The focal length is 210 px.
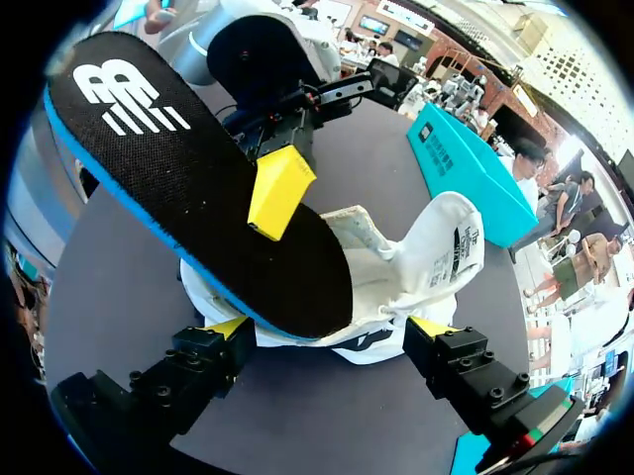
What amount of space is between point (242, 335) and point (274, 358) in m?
0.114

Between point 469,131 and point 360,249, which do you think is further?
point 469,131

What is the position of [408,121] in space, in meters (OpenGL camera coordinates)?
(0.309, 0.483, -0.680)

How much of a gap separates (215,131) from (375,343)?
0.195m

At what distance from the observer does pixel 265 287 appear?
0.278 feet

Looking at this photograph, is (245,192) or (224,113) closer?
(245,192)

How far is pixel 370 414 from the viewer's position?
0.555ft

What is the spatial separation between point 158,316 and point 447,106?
532.8 centimetres

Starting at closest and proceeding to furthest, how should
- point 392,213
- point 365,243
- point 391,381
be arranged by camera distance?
point 365,243, point 391,381, point 392,213

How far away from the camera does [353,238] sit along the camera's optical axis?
0.161m

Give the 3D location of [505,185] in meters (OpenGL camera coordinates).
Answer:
(0.542, 0.179, -0.456)

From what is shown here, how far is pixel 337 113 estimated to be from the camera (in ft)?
0.417

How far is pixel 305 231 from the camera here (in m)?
0.119

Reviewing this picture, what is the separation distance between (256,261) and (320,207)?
22.0 centimetres

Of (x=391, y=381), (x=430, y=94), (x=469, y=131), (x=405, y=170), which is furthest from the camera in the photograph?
(x=430, y=94)

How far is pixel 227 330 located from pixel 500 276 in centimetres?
54.8

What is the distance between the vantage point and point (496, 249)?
0.428m

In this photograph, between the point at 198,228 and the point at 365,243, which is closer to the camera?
the point at 198,228

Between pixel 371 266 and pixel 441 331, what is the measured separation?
9.3 centimetres

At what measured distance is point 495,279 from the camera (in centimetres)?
36.3

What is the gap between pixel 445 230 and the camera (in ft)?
0.428

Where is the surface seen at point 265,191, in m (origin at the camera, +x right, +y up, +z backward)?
(-0.028, 0.022, -0.085)

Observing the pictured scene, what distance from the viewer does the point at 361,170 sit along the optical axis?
37.4 centimetres
